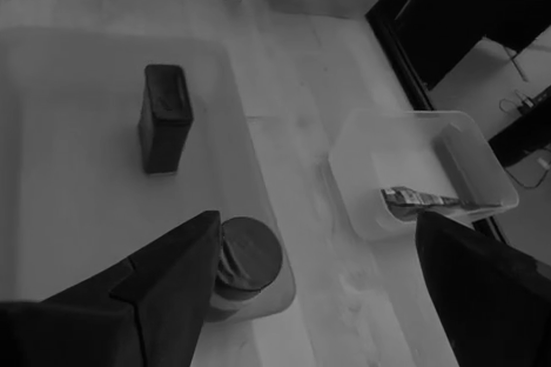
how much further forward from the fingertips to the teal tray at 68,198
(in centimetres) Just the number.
17.8
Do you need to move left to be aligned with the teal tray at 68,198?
yes
